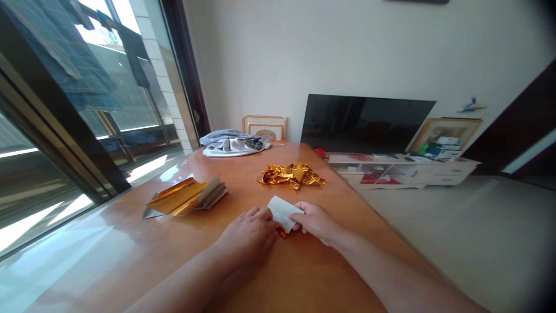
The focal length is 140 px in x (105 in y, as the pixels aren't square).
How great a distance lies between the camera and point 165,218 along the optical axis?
0.379 m

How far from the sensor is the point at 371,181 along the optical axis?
5.594 ft

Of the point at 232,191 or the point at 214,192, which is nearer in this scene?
the point at 214,192

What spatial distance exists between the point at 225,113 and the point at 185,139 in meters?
0.573

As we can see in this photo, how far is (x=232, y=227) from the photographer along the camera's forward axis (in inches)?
10.63

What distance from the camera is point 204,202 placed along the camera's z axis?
0.373 metres

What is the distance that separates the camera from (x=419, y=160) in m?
1.634

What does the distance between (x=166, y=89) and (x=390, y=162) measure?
228.3 cm

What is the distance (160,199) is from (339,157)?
1582 mm

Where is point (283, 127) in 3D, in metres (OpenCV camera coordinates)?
(0.049, -0.503, 1.578)

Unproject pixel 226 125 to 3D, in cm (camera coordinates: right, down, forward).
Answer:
(-61.9, -54.2, 162.2)

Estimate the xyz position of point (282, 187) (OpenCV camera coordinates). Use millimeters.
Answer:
(12, 136, 534)

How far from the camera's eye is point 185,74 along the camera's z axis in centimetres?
104.5

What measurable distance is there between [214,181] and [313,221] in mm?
305

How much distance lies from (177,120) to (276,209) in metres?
1.530

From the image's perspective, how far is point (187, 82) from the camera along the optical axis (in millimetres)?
1077

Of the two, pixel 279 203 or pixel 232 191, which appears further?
pixel 232 191

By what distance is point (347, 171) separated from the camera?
1.599 m

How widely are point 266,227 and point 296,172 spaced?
1.009 ft

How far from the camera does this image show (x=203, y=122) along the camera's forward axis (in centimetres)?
130.9
